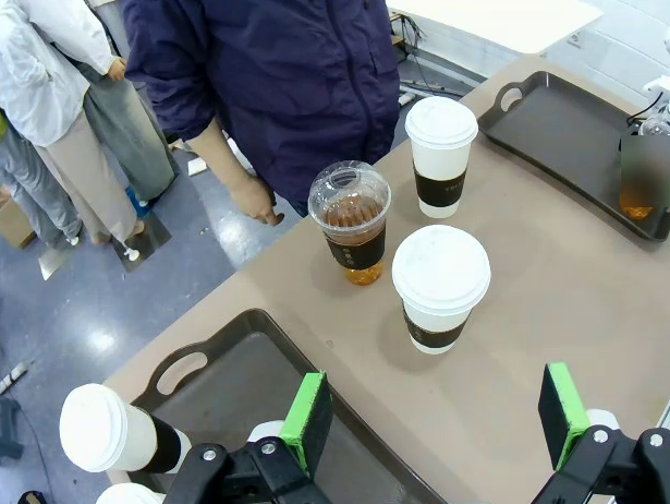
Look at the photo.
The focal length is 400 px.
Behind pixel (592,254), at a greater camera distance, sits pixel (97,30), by 63.6 centimeters.
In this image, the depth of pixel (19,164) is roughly 147.3 centimeters.
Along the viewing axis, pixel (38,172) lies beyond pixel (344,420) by 116.6 centimeters.
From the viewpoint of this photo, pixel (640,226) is 49.7 centimeters away.
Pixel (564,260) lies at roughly 49.7 centimeters from the camera.
